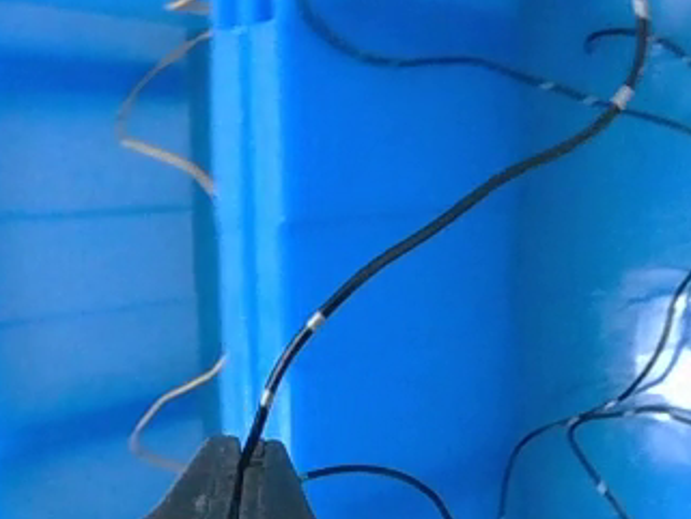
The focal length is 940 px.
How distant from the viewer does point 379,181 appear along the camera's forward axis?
25.0 cm

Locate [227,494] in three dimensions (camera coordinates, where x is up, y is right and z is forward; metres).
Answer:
(-0.028, -0.014, 0.110)

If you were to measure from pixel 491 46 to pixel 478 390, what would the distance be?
0.341 ft

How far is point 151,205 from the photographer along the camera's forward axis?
379mm

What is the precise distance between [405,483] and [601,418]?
0.07 m

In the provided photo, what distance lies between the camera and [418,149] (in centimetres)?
26.2

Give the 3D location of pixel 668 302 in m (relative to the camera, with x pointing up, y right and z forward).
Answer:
(-0.013, 0.093, 0.278)

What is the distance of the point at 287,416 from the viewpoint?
0.23 m

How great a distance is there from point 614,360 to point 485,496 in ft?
0.19

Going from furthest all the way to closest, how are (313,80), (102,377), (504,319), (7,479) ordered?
(102,377) → (7,479) → (504,319) → (313,80)

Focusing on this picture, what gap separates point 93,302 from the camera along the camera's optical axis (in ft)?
1.17

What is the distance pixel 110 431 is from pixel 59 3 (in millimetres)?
163

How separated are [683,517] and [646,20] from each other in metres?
0.14

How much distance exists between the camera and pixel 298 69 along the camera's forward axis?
0.734 feet

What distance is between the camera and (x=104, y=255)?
0.36 m

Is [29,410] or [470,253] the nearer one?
[470,253]

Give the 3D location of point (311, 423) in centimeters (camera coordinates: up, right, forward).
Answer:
(-4.1, -0.9, 23.2)

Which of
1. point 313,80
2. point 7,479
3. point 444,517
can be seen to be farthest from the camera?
point 7,479

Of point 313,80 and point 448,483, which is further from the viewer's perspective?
point 448,483

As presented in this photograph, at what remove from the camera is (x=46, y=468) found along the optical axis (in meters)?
0.34

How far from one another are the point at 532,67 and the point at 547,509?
0.14 m

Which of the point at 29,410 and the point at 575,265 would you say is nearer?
the point at 575,265

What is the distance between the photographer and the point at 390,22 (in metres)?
0.25
